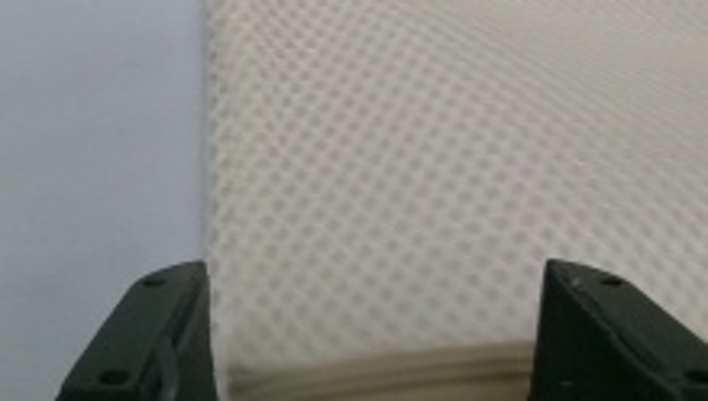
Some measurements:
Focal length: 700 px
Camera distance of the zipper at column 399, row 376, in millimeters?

118 mm

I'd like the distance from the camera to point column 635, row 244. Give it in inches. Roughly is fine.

6 in

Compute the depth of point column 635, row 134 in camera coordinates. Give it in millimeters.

179 mm

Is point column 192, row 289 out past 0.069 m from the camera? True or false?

true

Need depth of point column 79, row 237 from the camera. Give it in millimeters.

137 mm

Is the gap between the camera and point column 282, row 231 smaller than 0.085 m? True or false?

false

